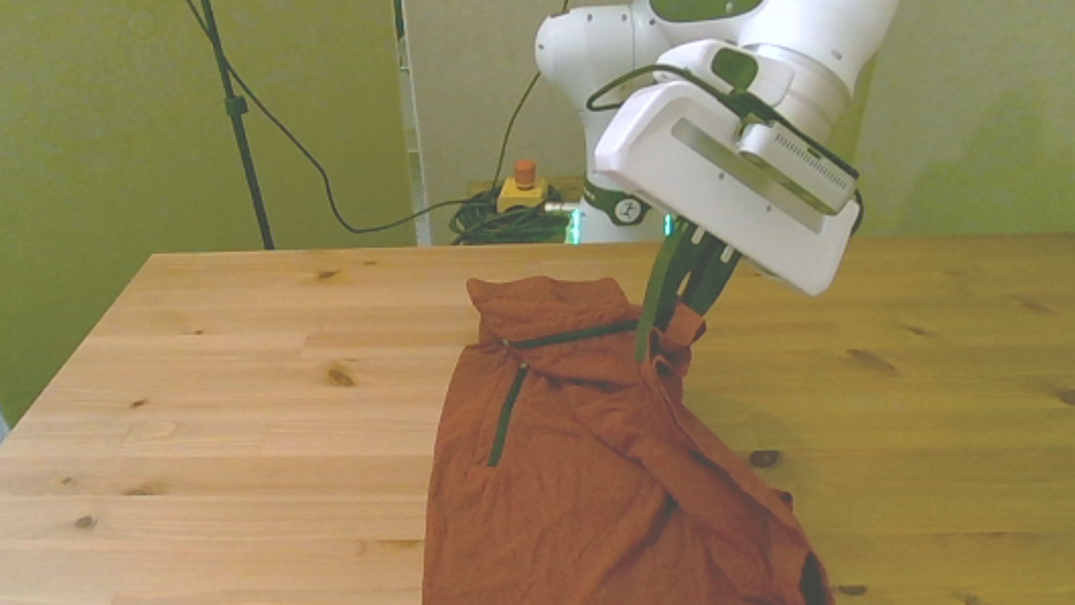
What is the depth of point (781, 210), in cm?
54.8
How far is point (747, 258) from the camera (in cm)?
57.9
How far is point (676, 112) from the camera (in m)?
0.513
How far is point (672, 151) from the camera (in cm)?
51.7
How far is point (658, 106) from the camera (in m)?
0.503
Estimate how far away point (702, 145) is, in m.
0.526
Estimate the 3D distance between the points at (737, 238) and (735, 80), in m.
0.105
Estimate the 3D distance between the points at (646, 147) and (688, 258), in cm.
8.3
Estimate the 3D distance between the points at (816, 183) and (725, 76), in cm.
11.0
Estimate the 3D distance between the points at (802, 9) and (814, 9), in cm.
0.8
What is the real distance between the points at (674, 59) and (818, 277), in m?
0.186
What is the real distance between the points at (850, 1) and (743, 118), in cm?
9.8
